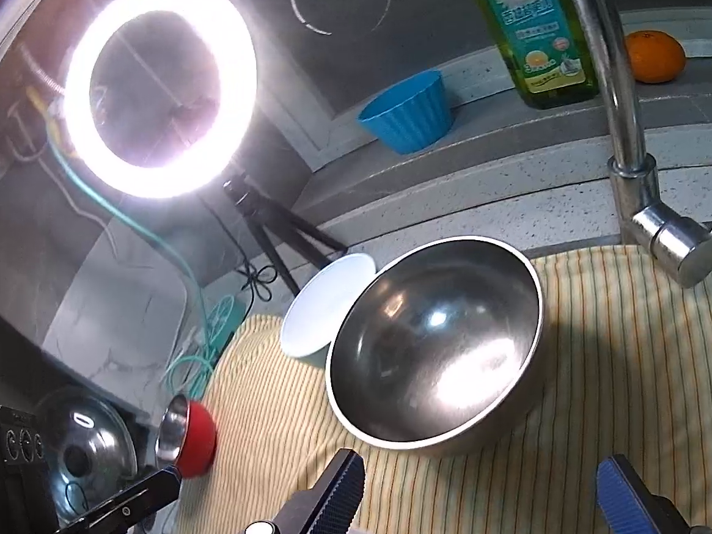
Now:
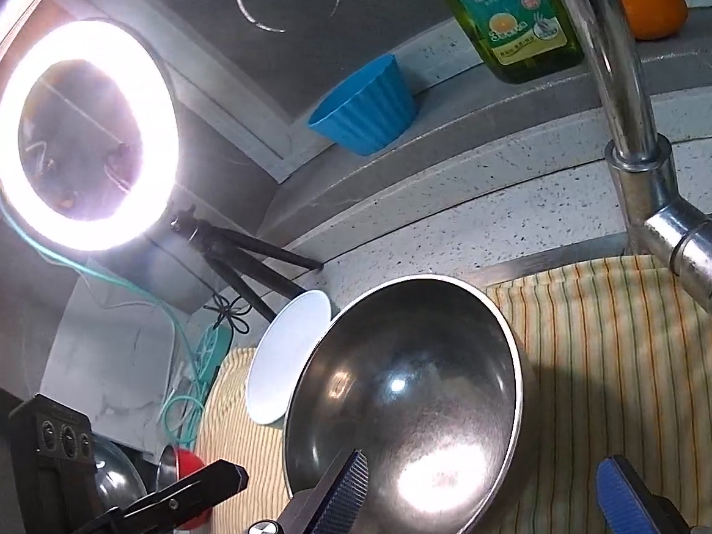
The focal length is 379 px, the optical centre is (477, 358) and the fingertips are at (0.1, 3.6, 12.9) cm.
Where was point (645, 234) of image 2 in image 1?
[632, 227]
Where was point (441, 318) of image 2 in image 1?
[478, 271]
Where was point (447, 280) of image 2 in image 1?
[488, 240]
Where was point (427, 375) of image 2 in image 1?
[460, 314]
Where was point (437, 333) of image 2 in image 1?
[473, 283]
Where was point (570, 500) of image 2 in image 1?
[569, 420]
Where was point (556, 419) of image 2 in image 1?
[558, 360]
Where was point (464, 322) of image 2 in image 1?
[497, 275]
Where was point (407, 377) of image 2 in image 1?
[444, 315]
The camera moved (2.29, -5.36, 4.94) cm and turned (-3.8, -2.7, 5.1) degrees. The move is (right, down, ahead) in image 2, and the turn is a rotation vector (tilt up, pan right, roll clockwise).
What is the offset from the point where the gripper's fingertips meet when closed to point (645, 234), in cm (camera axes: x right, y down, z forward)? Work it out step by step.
Match in image 1: (632, 227)
Lens distortion: too large to triangulate
Estimated depth ≈ 18.5 cm
Right of the camera ≈ 9.2 cm
Down from the camera ≈ -6.8 cm
Offset = (right, down, depth) - fingertips = (9.2, -6.8, 18.5) - (0.1, 3.6, 12.9) = (9.1, -10.4, 5.6) cm
Would the fingertips close on that exact spot? no
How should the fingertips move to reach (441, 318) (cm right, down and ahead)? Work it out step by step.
Match in image 1: (478, 271)
Lens distortion: small
With the camera's turn undone = (478, 271) rotated by (3.8, 2.7, -5.1) degrees = (487, 244)
Shift in y = 244 - 318 = -74 px
Pixels from centre = 244 - 358 = -114 px
Depth = (focal length · move down - pixels from centre · move ahead) / shift = (379 · (-5.36) - (-114) · 4.94) / (-74) = (-2031.44 - (-563.16)) / (-74) = -1468.28 / (-74) = 19.8 cm
Right of the camera = (x - centre x) · depth / focal length = (441 - 477) · 19.8 / 379 = -1.9 cm
Down from the camera = (y - centre y) · depth / focal length = (318 - 358) · 19.8 / 379 = -2.1 cm
Offset = (right, down, depth) - fingertips = (-1.9, -2.1, 19.8) - (0.1, 3.6, 12.9) = (-2.0, -5.7, 6.9) cm
Would the fingertips close on that exact spot? no
